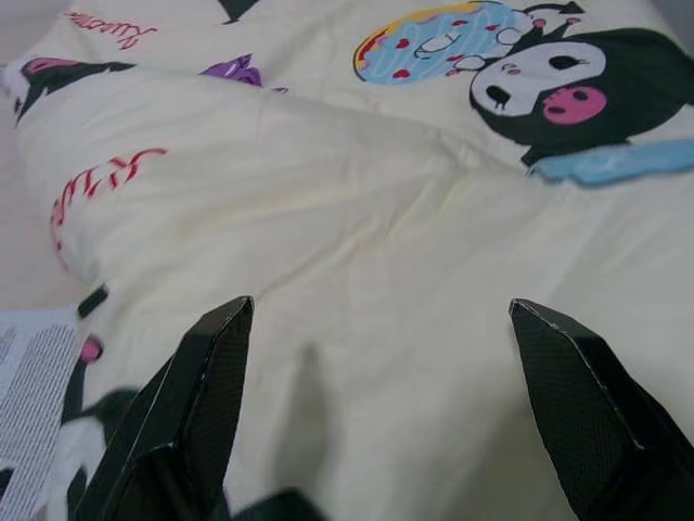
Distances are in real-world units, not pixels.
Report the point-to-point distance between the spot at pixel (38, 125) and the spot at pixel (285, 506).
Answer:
32.6 cm
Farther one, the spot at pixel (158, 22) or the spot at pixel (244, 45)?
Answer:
the spot at pixel (158, 22)
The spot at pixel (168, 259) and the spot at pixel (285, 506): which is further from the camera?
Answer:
the spot at pixel (168, 259)
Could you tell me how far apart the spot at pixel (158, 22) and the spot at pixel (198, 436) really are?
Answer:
57.8 cm
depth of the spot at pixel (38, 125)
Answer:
31.7 cm
